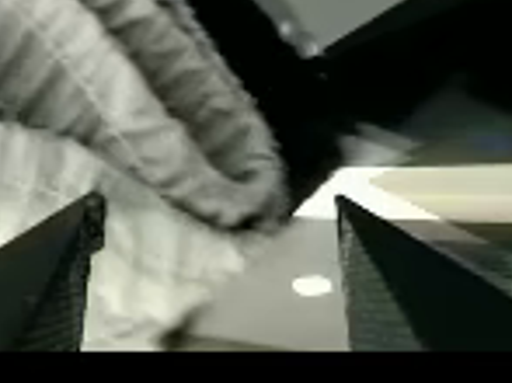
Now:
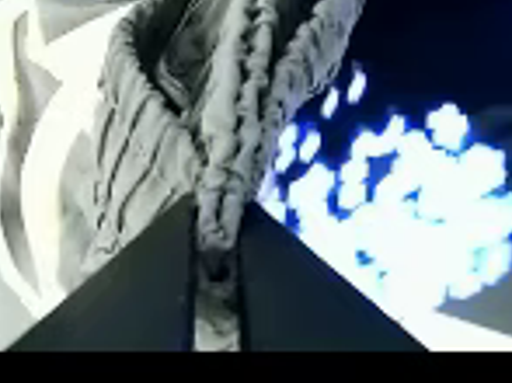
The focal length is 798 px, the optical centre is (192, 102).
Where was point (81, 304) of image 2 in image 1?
on the gripper
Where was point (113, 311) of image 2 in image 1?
on the gripper
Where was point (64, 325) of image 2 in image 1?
on the gripper
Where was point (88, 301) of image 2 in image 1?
on the gripper
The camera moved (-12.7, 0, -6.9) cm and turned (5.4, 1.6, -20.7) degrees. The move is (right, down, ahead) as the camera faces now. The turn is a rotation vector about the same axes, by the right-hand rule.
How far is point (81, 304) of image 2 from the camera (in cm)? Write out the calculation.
Match in image 1: it moves with the camera, so can't triangulate
Depth ≈ 11.4 cm
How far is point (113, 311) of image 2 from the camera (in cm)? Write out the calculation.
Match in image 1: it moves with the camera, so can't triangulate
Depth ≈ 11.2 cm
